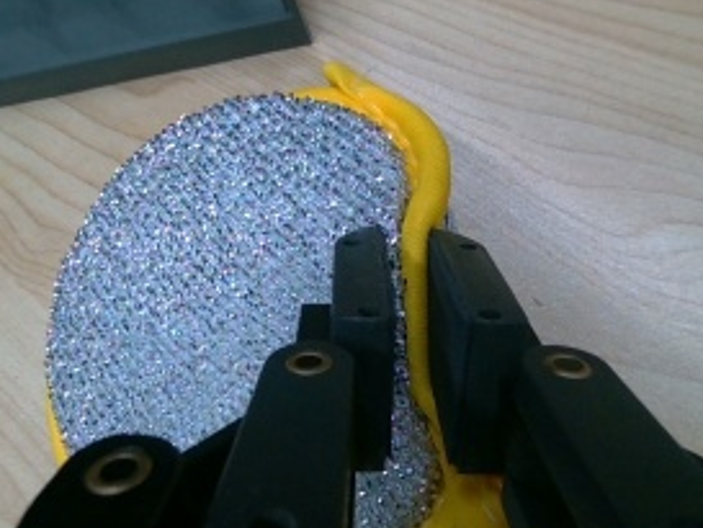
Which of pixel [202, 68] and pixel [683, 387] is at the greater distance from the camera?
Answer: Pixel [202, 68], I'd say.
depth of pixel [426, 75]
Answer: I'd say 0.167 meters.
Distance of pixel [621, 57] from the lens?
Answer: Depth: 0.156 meters.
How far away from the viewer does pixel [142, 325] sit?
Answer: Roughly 0.114 meters.
